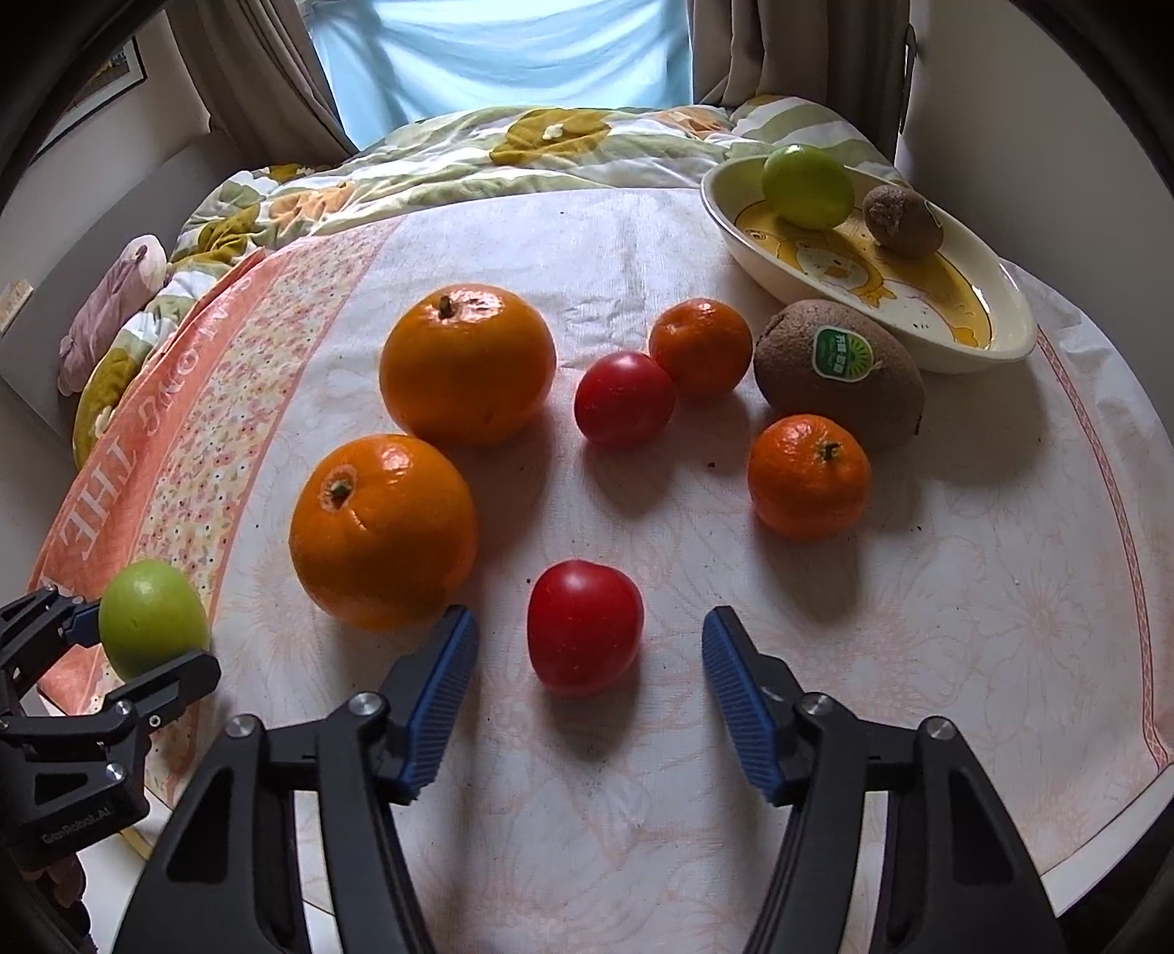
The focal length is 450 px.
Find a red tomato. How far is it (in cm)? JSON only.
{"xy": [584, 628], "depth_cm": 10.4}
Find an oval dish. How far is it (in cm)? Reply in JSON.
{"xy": [866, 290], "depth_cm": 17.9}
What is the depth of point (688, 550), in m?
0.135
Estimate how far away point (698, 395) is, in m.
0.149
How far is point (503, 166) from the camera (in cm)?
68.2
